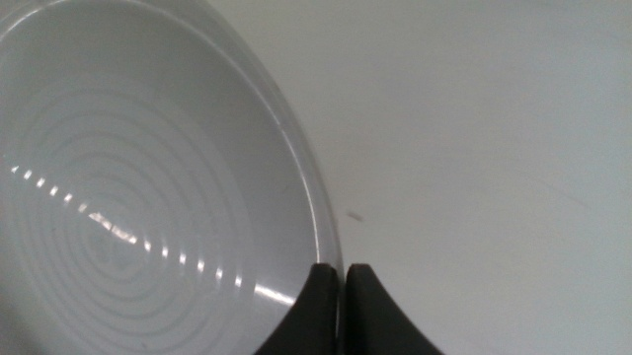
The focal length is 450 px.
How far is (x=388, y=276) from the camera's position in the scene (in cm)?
21.5

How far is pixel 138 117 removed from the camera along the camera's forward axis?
0.149 metres

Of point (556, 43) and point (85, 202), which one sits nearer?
point (85, 202)

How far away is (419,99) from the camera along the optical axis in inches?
8.14

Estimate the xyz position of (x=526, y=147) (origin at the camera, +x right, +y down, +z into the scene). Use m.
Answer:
(0.096, -0.014, 0.198)

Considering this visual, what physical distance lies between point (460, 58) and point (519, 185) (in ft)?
0.206

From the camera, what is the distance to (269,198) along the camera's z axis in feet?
0.487

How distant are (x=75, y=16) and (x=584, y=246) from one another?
0.717 feet

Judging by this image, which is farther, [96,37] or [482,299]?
[482,299]

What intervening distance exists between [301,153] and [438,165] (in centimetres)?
6.5

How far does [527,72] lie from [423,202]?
0.073m

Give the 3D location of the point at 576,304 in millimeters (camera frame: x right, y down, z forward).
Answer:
(118, 55, 197)

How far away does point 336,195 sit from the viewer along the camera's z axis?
0.218 m

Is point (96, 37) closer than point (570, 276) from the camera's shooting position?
Yes

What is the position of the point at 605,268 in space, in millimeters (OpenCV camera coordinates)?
(128, 39, 194)

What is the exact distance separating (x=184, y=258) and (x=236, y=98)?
5.8cm

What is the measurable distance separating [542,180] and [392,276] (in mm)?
80

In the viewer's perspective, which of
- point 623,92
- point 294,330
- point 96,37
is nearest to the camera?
point 294,330

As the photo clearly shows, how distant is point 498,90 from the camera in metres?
0.199

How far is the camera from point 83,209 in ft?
0.522

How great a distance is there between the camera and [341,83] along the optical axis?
0.215m

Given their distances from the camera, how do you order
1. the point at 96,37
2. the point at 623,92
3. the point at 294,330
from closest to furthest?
the point at 294,330 → the point at 96,37 → the point at 623,92

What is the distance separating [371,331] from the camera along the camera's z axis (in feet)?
0.271
